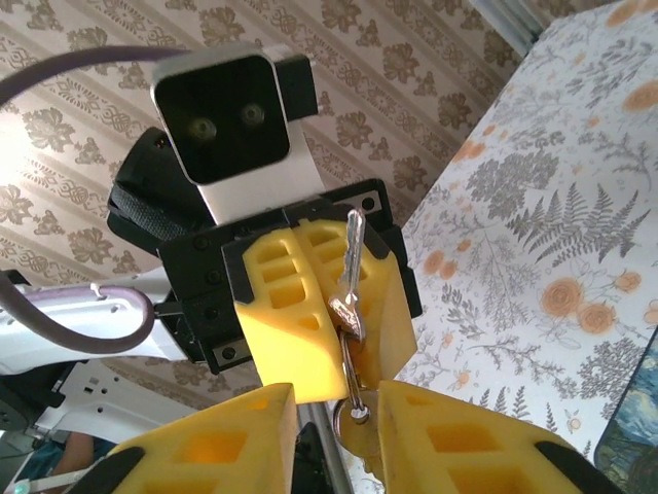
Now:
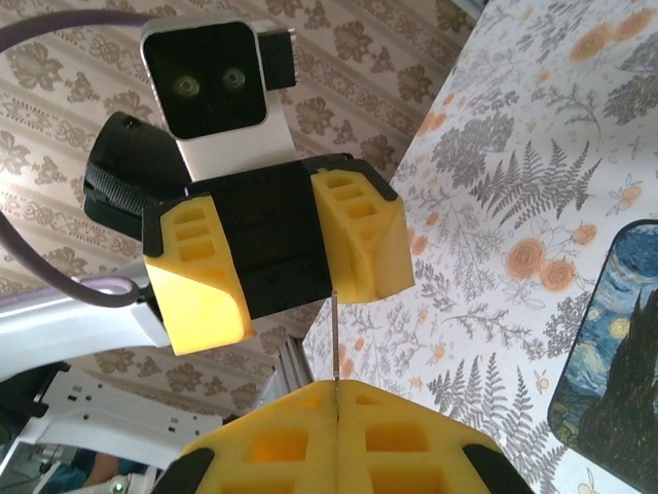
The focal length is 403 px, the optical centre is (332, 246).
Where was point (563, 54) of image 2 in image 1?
[616, 102]
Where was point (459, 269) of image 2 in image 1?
[489, 298]
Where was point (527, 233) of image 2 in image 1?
[566, 272]
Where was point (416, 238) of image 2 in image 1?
[445, 262]
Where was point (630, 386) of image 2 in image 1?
out of view
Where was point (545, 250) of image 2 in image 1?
[584, 292]
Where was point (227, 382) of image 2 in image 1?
[231, 381]
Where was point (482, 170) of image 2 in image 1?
[521, 204]
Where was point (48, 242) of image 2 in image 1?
[79, 221]
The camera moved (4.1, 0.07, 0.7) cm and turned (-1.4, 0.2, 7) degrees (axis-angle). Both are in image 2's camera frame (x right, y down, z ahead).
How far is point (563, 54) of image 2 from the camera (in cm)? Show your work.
Same point in image 1: (616, 102)
Lens distortion: small
With the camera's turn undone = (616, 102) rotated by (1.4, -0.2, -7) degrees = (596, 57)
Disparity in x = 596 − 563 = 33 px
Pixels from centre = 596 − 332 = 264 px
Depth = (focal length × move right − pixels from centre × move ahead) ÷ disparity = (403 × 4.1 − 264 × 0.7) ÷ 33 = (1652.3 − 184.8) ÷ 33 = 1467.5 ÷ 33 = 44.5 cm
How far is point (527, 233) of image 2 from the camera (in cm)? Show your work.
Same point in image 1: (566, 272)
Lens distortion: small
With the camera's turn undone = (566, 272) rotated by (1.4, -0.2, -7) degrees = (565, 234)
Disparity in x = 565 − 527 = 38 px
Pixels from centre = 565 − 332 = 233 px
Depth = (focal length × move right − pixels from centre × move ahead) ÷ disparity = (403 × 4.1 − 233 × 0.7) ÷ 38 = (1652.3 − 163.1) ÷ 38 = 1489.2 ÷ 38 = 39.2 cm
